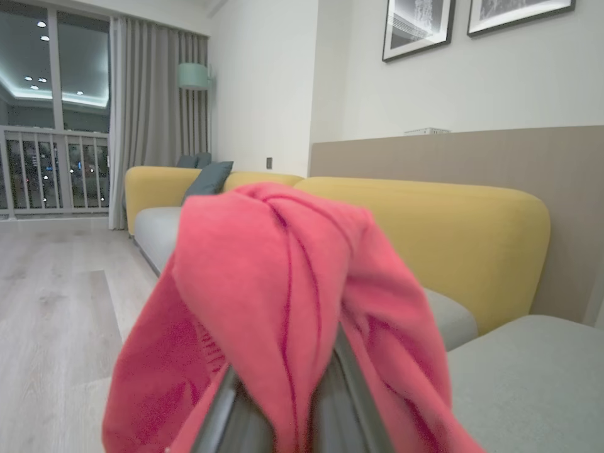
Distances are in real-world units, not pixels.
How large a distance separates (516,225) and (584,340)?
303mm

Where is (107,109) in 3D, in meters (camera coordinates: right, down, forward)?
(-2.331, -1.404, 3.648)

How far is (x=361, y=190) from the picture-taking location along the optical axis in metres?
1.250

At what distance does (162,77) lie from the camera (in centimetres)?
362.0

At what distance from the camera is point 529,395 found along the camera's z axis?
469 millimetres

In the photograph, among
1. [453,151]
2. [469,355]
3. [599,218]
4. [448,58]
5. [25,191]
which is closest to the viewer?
[469,355]

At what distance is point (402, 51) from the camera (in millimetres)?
2190

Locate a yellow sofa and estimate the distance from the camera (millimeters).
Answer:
[443, 238], 979 millimeters

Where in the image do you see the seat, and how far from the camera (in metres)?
(569, 377), 0.509 metres

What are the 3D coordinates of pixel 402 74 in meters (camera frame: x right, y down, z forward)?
(0.702, -1.063, 2.218)

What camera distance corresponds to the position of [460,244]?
36.73 inches

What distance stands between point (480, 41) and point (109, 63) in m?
3.708

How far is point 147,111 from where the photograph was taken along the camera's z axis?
141.75 inches

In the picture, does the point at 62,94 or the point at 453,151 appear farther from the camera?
the point at 62,94

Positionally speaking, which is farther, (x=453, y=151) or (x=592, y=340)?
(x=453, y=151)

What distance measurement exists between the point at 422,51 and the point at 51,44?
390.3 centimetres

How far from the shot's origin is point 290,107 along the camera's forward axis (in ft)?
8.305

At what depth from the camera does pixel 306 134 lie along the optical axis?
2.376m

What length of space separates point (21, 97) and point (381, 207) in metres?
4.196
